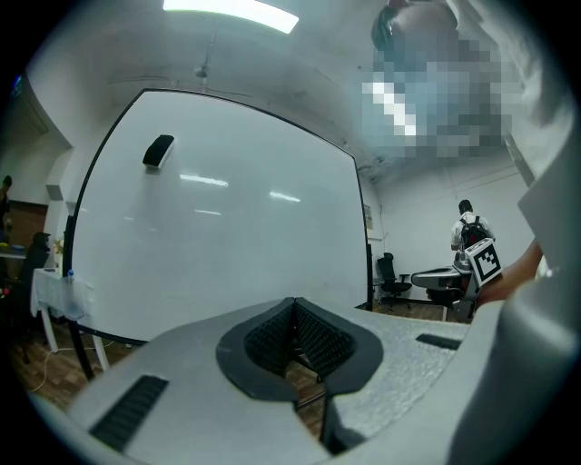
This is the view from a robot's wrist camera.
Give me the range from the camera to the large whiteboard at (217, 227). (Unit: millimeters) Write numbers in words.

three hundred sixty-four millimetres

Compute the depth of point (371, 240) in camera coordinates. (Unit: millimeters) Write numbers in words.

two thousand eight hundred seventy-one millimetres

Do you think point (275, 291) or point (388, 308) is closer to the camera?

point (275, 291)

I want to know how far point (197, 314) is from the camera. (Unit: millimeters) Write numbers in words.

two hundred ninety-five millimetres

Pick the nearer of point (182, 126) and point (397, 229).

point (182, 126)

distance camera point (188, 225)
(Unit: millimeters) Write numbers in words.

three hundred twenty-four millimetres

